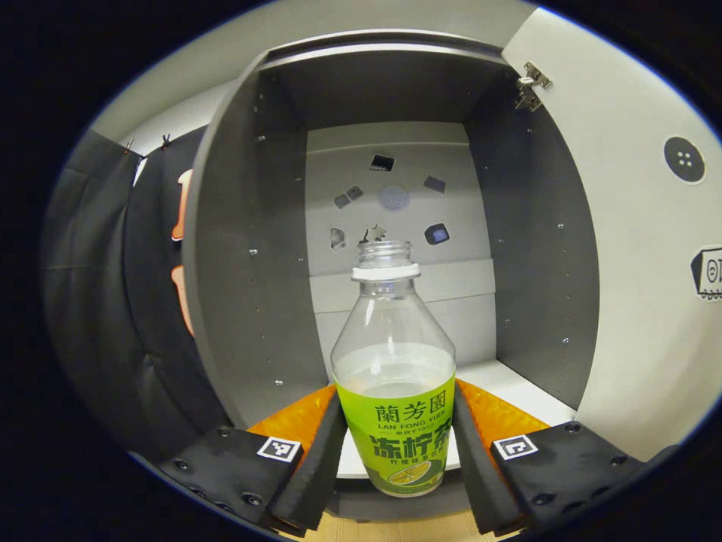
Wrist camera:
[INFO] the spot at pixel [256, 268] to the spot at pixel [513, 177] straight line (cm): 39.4
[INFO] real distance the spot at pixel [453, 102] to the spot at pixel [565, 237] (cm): 36.9
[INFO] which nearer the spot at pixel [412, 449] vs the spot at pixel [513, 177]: spot at pixel [412, 449]
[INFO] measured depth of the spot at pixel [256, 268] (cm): 24.1
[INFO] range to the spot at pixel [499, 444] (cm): 5.4
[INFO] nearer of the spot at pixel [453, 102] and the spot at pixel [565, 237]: spot at pixel [565, 237]
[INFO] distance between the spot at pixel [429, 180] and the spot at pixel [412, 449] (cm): 49.1
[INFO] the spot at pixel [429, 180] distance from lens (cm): 44.7
